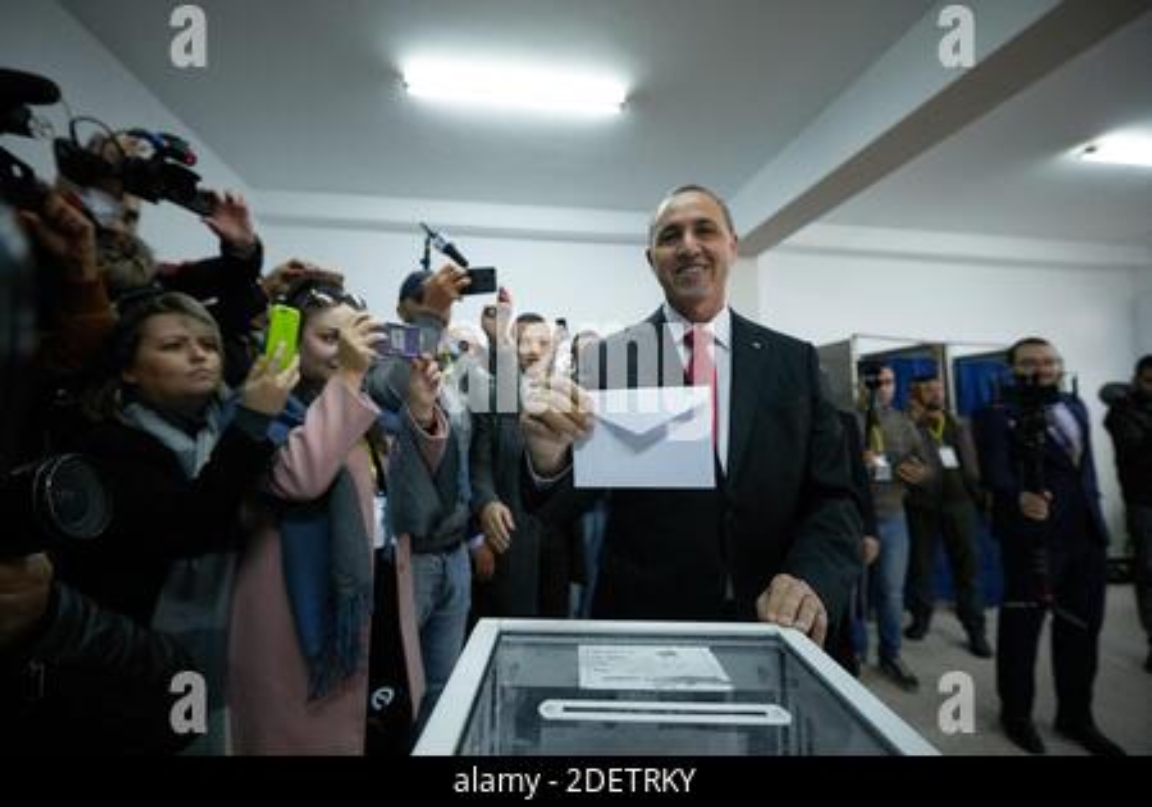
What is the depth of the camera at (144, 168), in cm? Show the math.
Edges: (53, 154), (213, 191)
Physical span ≈ 28.7 cm
Apparent span = √((213 - 53)² + (191 - 154)²) = 164 px
Focal length ≈ 540 px
Depth = focal length · physical span / apparent span = 540 · 28.7 / 164 = 94.5 cm
